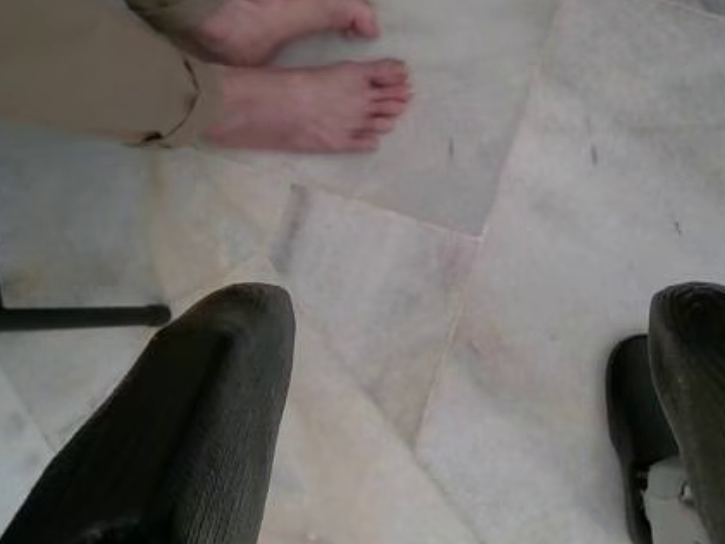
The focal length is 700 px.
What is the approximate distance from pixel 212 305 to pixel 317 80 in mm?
640

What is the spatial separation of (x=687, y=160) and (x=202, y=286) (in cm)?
50.1

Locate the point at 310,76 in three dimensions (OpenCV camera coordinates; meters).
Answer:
(-0.050, -0.193, 0.696)

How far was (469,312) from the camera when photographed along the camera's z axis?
2.194 feet

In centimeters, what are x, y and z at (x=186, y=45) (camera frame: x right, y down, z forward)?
(-17.1, -22.2, 69.7)

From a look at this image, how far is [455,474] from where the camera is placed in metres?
0.66

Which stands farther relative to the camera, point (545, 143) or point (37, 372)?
point (37, 372)

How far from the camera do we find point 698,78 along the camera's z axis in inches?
24.71

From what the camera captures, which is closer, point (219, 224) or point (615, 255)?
point (615, 255)

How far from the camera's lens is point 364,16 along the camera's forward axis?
0.70m

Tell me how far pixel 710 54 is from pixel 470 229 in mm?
279

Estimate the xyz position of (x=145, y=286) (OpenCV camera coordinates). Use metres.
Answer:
(-0.233, 0.016, 0.779)

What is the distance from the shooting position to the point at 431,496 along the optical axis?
0.66 m

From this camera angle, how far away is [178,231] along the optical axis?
77.1 centimetres

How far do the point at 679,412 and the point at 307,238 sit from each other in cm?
64.4

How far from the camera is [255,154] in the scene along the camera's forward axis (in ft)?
2.47

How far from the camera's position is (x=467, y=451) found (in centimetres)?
65.7

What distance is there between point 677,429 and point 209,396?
0.207 ft

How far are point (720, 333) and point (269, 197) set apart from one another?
2.244ft

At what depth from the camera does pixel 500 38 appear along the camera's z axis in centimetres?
68.9
